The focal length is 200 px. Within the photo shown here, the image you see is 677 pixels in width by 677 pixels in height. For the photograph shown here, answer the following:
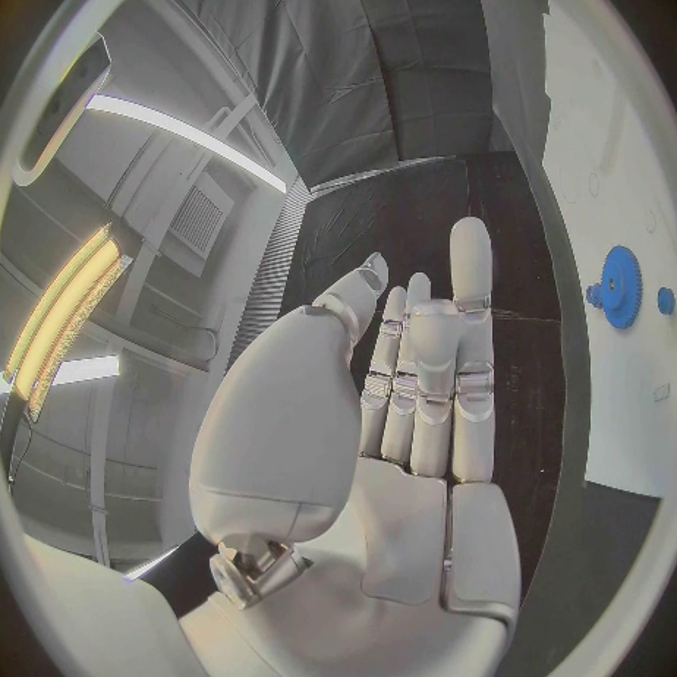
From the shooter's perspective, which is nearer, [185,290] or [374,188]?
[374,188]

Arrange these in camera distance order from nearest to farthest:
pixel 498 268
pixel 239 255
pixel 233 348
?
pixel 498 268 → pixel 233 348 → pixel 239 255

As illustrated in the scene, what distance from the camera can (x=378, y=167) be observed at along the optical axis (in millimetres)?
1081

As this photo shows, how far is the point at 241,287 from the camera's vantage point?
152.2 centimetres

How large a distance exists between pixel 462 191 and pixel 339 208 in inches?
28.24

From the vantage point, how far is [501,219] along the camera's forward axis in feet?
2.150

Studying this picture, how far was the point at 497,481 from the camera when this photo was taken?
45.6 centimetres

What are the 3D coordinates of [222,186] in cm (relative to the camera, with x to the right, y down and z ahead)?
(-116.3, -121.1, 157.5)

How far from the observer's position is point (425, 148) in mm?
903

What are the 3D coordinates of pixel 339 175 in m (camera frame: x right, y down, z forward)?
(0.001, -0.896, 1.194)

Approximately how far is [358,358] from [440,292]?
39.8 centimetres

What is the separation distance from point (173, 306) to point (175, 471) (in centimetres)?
111.3

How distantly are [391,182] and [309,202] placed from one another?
0.619 metres

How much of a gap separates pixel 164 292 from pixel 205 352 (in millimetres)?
559

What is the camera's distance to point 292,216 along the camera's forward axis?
1401 millimetres

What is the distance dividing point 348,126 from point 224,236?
1391 millimetres

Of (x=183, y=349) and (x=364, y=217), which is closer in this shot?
(x=364, y=217)

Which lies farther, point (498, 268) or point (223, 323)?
point (223, 323)

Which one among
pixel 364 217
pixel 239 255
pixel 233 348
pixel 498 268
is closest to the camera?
pixel 498 268

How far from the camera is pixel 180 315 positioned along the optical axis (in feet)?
4.657

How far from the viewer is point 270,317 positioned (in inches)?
46.26

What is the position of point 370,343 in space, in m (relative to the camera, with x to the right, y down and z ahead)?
(0.128, 0.017, 0.805)

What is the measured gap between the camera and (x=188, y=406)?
1.365 meters
